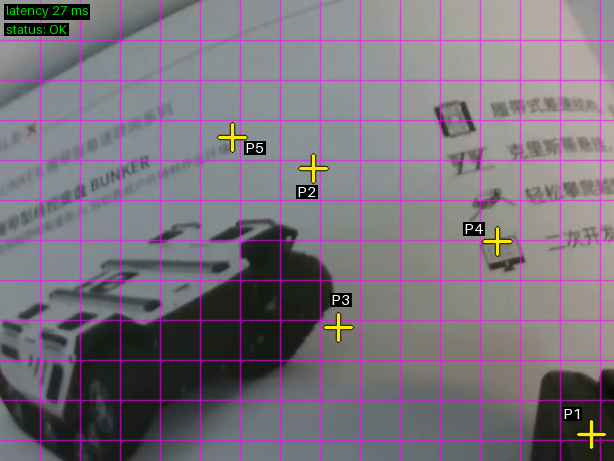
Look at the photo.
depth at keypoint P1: 89mm
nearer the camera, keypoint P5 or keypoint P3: Keypoint P3
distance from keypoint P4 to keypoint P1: 83mm
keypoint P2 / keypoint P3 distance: 44mm
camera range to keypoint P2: 183mm
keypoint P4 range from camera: 168mm
